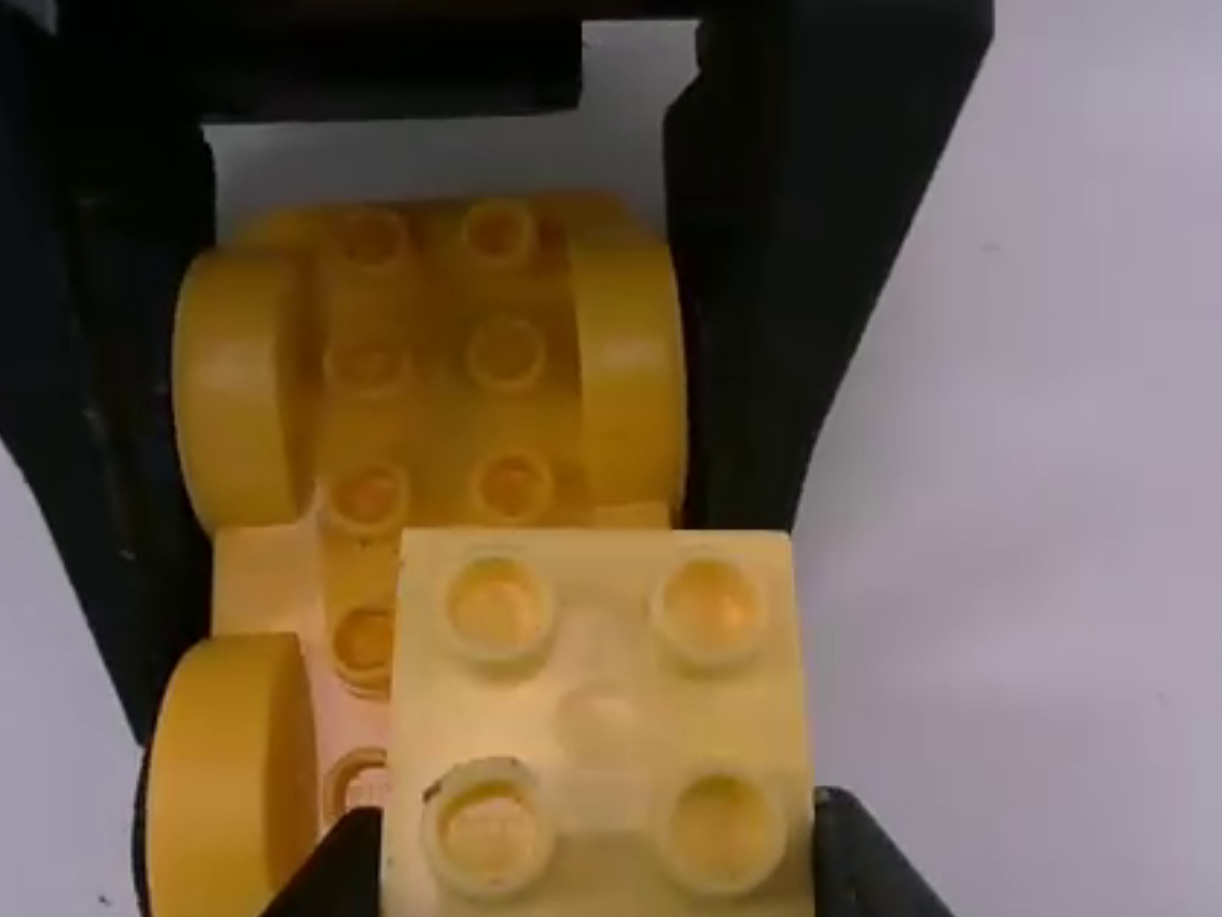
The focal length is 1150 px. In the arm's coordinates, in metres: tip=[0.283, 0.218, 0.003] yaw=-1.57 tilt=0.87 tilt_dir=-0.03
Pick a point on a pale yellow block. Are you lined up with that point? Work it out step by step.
Pale yellow block: pixel (597, 703)
Where the gripper would land, going straight down: (593, 868)
Offset right in the image ≈ 0.001 m
Offset up in the image ≈ 0.011 m
Image right, in the arm's axes = (cos(yaw), sin(yaw)) = (cos(-1.57), sin(-1.57)) = (0.001, -1.000)
Image up, in the arm's axes = (-sin(yaw), cos(yaw)) = (1.000, 0.001)
Move = offset right · image right + offset up · image up = 0.001 · (0.001, -1.000) + 0.011 · (1.000, 0.001) = (0.011, -0.001) m
New position = tip + move = (0.283, 0.218) + (0.011, -0.001) = (0.294, 0.217) m
Length of the move = √(0.011² + (-0.001)²) = 0.011 m
Lined up (within 0.02 m)? 0.011 < 0.02, so yes
